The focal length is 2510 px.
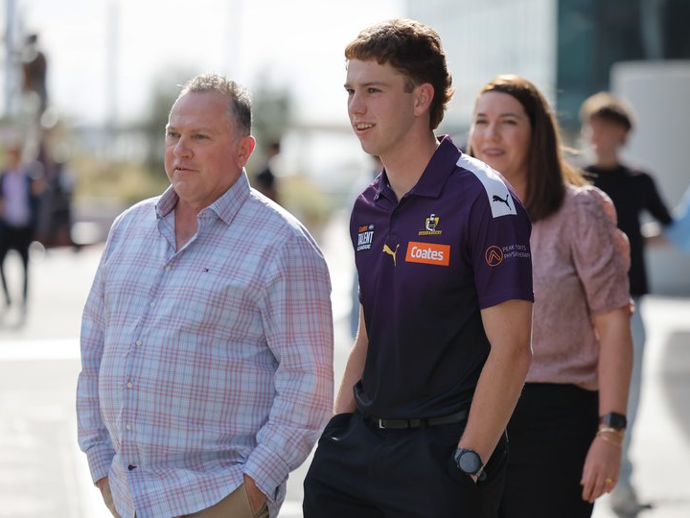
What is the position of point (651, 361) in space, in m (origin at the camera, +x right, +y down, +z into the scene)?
(2.94, 0.98, 24.15)

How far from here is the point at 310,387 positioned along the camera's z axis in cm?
723

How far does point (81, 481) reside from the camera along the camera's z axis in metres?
14.0

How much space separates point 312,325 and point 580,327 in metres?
1.39

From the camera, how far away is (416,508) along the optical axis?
243 inches

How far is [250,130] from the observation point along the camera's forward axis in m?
7.62

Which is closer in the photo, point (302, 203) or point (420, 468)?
point (420, 468)

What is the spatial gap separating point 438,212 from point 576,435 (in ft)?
7.43

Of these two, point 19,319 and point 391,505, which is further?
point 19,319

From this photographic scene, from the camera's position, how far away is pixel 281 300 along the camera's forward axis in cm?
720

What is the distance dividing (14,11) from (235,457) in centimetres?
6210

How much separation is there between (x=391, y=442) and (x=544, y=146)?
7.90 feet

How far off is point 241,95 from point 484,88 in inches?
50.0

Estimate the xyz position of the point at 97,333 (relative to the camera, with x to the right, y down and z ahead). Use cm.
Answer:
(-77, 23, 779)

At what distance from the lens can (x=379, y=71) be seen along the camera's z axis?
251 inches

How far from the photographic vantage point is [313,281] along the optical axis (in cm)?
733

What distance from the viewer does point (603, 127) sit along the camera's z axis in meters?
14.3

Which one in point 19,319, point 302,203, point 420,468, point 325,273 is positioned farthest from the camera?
point 302,203

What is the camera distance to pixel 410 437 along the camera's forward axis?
6.28 metres

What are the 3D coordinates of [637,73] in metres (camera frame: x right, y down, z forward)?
(4.54, -2.87, 38.93)

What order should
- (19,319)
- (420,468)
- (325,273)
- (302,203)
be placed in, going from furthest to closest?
1. (302,203)
2. (19,319)
3. (325,273)
4. (420,468)

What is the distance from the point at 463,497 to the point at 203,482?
1209 millimetres

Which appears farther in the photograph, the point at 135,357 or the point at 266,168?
the point at 266,168
